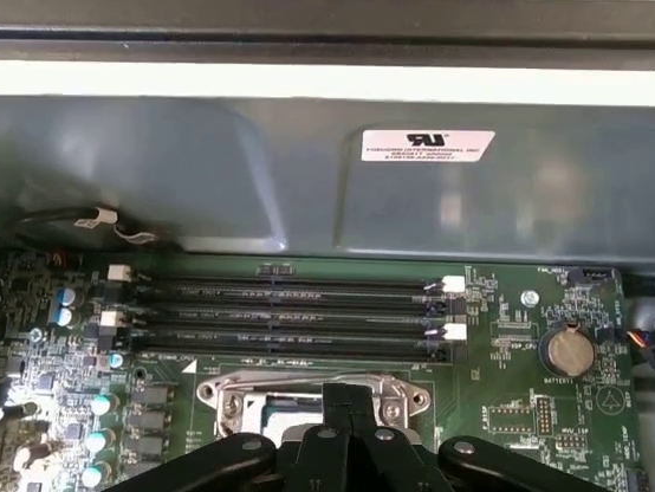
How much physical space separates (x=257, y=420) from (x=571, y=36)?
0.570ft

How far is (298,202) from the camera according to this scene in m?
0.154

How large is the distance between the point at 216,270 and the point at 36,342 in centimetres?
8.9

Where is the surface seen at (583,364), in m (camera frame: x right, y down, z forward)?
(0.111, 0.052, 0.204)

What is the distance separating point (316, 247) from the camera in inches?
8.12

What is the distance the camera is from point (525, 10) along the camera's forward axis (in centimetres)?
7.7

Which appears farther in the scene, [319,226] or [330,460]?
[319,226]

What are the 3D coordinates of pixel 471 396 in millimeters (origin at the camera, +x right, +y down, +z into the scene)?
(63, 66, 205)

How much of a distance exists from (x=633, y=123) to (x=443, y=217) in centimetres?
7.0

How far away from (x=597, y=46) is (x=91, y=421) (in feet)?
0.723

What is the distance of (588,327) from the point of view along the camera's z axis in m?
0.215

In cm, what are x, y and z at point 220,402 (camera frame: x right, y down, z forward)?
(-4.6, 6.8, 19.8)

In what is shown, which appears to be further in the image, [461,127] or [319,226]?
[319,226]

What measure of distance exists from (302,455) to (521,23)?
93mm

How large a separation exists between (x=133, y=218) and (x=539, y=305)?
7.16 inches

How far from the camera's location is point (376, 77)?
0.075 m

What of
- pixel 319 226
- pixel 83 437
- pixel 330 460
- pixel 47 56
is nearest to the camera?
pixel 47 56

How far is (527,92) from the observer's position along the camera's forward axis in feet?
0.248

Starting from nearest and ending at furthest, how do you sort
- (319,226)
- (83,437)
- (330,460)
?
(330,460) → (319,226) → (83,437)

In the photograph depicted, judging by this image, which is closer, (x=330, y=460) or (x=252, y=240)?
(x=330, y=460)

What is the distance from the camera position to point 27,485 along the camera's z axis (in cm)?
19.1

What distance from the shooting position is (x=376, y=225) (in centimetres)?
17.5

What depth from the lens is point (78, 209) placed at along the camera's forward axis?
167 millimetres
